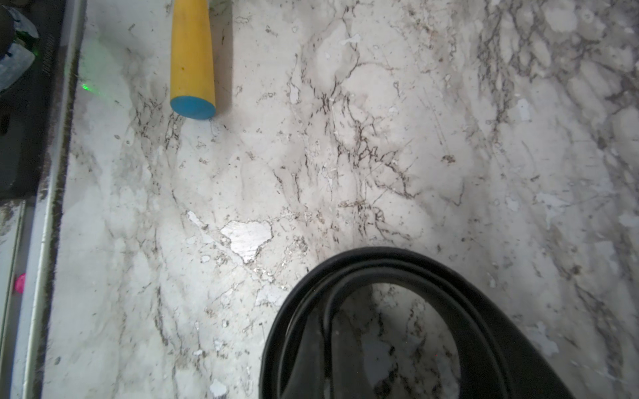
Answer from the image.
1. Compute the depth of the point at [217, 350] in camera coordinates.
approx. 0.12 meters
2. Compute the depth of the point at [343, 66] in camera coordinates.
approx. 0.16 meters
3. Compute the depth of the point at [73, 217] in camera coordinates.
approx. 0.14 meters
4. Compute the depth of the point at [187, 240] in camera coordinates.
approx. 0.14 meters
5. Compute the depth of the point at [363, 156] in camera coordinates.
approx. 0.14 meters
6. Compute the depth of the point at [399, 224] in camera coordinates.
approx. 0.13 meters
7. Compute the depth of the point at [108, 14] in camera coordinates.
approx. 0.18 meters
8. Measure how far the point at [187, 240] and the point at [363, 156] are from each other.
approx. 0.12 meters
